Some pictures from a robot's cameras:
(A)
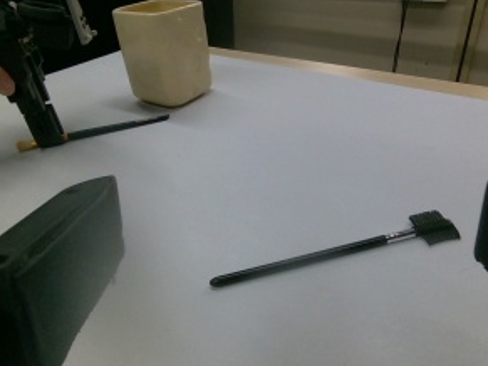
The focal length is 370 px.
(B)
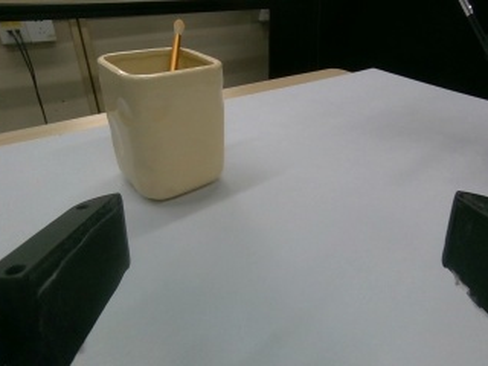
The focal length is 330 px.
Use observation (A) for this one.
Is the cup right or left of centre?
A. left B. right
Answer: A
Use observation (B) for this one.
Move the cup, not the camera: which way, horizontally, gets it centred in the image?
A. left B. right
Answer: B
